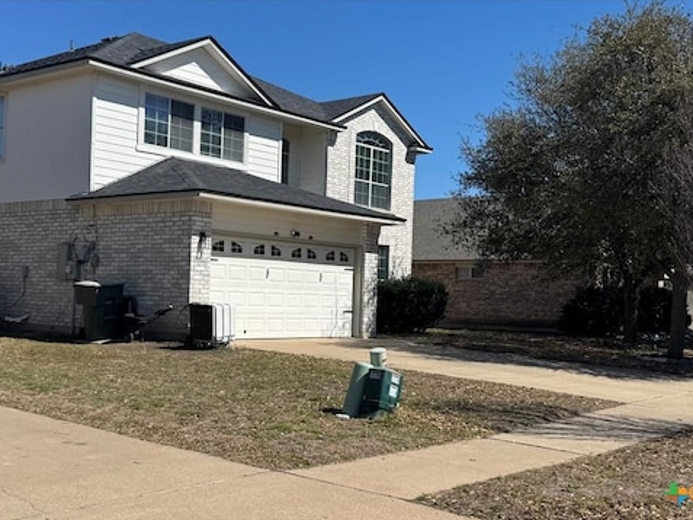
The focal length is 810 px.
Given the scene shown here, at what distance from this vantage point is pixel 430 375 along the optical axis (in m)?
13.3

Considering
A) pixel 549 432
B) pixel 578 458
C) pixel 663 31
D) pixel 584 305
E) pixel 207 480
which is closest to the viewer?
pixel 207 480

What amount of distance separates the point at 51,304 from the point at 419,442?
1313 cm

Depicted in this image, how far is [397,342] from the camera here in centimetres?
1972

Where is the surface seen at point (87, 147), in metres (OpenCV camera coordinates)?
(-5.79, -2.52, 17.84)

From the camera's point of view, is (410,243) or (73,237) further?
(410,243)

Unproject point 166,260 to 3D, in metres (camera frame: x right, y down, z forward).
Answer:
(-3.74, 0.02, 16.61)

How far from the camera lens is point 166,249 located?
54.5 ft

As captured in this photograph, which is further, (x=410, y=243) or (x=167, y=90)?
(x=410, y=243)

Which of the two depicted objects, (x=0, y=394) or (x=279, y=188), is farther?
(x=279, y=188)

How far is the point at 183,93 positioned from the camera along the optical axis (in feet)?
64.5

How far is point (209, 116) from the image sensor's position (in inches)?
811

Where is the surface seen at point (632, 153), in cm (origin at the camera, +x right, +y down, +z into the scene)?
(571, -213, 1636)

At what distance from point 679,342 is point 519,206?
4875mm

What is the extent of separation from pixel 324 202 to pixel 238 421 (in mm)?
11467

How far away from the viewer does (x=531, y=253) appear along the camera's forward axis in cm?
2219

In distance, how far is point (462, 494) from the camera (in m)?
6.08

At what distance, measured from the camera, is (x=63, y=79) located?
60.5ft

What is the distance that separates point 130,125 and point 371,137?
420 inches

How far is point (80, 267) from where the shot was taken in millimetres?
18190

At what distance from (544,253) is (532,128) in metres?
3.25

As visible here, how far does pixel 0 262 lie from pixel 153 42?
6.93 meters

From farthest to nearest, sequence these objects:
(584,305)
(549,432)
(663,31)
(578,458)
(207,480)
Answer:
(584,305)
(663,31)
(549,432)
(578,458)
(207,480)
